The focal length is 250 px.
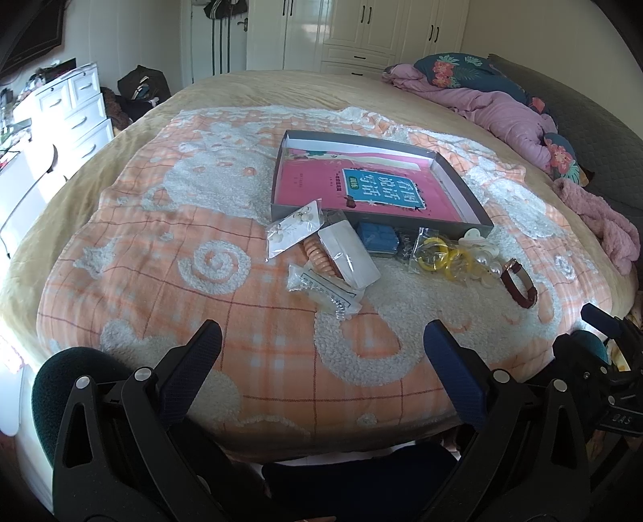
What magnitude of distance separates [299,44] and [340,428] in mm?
2886

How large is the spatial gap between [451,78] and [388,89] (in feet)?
1.308

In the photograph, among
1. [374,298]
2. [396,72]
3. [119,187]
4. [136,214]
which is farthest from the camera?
[396,72]

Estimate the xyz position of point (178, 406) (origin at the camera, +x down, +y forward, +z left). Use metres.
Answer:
(0.051, 0.062, 0.048)

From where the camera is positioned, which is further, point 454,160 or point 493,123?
point 493,123

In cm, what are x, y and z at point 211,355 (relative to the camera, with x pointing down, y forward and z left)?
(4.3, 9.4, 4.8)

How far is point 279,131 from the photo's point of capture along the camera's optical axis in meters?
0.485

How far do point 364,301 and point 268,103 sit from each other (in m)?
0.696

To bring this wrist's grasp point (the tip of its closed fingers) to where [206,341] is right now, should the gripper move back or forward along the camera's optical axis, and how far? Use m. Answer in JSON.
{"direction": "back", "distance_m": 0.040}

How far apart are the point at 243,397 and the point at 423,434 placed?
181 millimetres

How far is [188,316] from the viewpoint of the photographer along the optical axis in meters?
0.195

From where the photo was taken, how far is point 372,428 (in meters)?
0.174

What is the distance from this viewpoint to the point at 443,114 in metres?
0.957

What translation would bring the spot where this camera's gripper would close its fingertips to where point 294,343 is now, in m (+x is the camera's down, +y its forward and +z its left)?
(0.038, 0.067, 0.022)

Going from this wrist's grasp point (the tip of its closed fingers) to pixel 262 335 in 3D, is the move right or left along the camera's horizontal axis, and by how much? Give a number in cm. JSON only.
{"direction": "left", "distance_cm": 5.0}

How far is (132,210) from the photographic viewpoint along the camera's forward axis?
0.275m

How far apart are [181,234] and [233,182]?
0.406 ft

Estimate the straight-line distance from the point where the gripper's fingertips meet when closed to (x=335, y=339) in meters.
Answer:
0.082

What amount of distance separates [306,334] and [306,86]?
43.18 inches

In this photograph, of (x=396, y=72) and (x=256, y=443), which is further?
(x=396, y=72)

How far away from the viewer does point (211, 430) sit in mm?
151

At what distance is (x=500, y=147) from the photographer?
78.0 centimetres

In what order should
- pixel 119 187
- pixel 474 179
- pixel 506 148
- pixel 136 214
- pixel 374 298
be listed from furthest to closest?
pixel 506 148 → pixel 474 179 → pixel 119 187 → pixel 136 214 → pixel 374 298

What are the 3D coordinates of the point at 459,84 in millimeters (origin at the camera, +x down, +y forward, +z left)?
(-967, 983, -780)

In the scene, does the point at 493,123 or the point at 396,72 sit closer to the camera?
the point at 493,123

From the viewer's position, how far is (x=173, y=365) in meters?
0.068

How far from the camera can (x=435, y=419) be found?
0.594ft
